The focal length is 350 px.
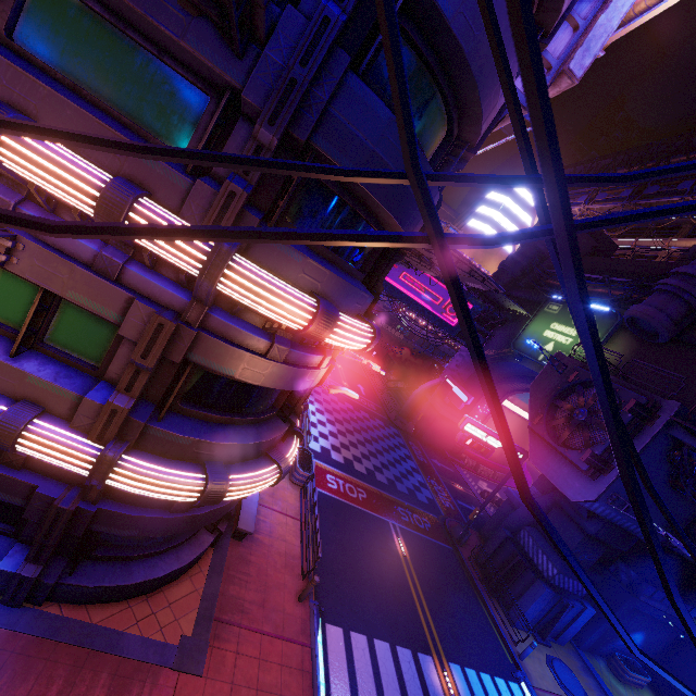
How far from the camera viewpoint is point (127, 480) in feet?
22.9

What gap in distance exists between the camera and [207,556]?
37.8 feet

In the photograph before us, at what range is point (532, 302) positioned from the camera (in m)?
33.3

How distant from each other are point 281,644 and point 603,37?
768 inches

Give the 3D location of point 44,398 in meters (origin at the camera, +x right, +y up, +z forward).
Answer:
(-5.94, -0.99, 6.80)

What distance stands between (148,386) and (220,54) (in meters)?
6.24

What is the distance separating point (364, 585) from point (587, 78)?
89.6 meters

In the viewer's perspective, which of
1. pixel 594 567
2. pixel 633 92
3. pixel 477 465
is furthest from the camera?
pixel 633 92

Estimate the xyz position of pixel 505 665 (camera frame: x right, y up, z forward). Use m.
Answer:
(6.96, -14.04, 15.41)

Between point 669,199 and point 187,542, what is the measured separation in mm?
60485

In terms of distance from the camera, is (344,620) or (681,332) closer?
(344,620)

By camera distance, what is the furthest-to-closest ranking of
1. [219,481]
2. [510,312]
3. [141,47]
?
[510,312], [219,481], [141,47]

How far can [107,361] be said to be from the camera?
729 centimetres

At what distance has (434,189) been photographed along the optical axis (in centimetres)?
813

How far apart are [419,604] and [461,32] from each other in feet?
64.2

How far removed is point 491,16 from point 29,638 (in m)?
12.2

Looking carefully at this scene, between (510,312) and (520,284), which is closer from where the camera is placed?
(510,312)

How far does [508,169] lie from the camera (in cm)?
5553

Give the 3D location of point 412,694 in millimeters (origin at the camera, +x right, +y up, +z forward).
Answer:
(2178, -11656, 11711)

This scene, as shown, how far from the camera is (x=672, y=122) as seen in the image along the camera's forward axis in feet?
232

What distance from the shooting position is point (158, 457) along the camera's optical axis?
756cm

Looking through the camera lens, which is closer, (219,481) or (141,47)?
(141,47)

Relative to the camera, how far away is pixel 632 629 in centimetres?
1962
